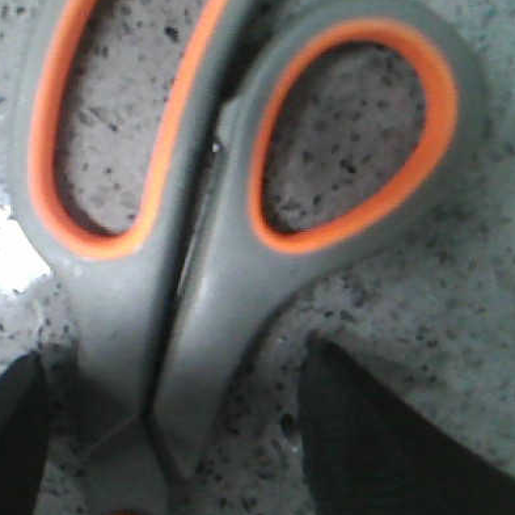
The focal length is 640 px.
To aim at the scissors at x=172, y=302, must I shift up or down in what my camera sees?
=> Up.
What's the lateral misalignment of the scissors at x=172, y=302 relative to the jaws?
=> Left: 0.002 m.
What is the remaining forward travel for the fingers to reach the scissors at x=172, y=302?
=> 0.007 m.
